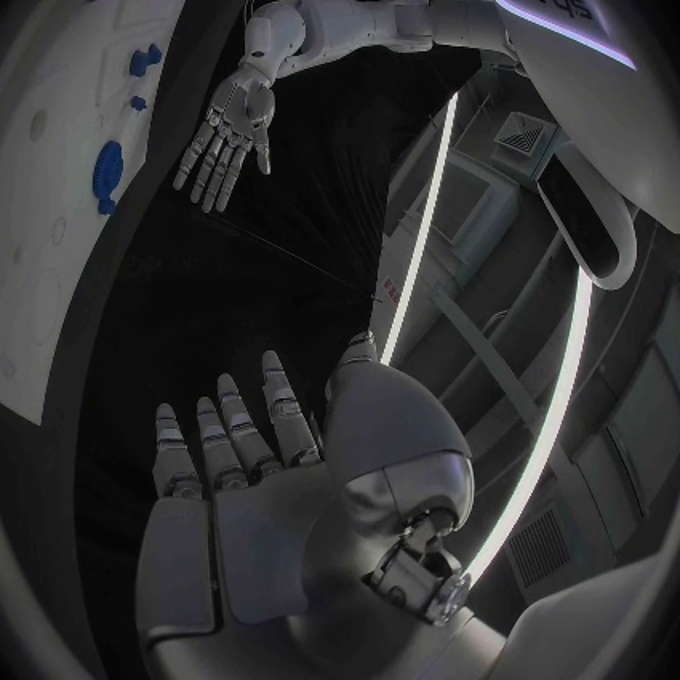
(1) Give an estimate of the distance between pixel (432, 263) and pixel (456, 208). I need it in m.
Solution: 0.59
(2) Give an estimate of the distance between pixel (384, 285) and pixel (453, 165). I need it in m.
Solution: 1.65
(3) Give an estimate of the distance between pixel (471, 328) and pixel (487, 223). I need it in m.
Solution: 0.90
